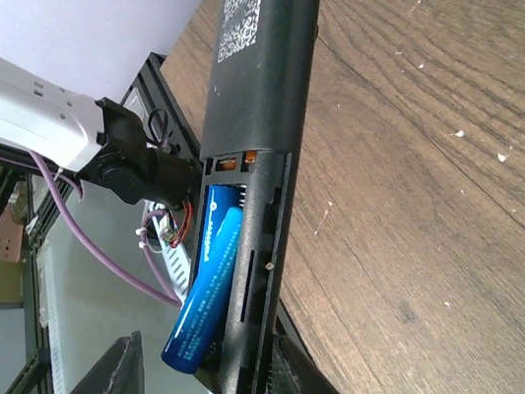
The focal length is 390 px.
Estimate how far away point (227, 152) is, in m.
0.10
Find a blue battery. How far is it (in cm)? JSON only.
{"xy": [209, 280], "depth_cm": 9.8}
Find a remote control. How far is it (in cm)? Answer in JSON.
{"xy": [262, 74], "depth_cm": 9.2}
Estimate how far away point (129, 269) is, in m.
0.57
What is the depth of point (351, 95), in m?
0.35
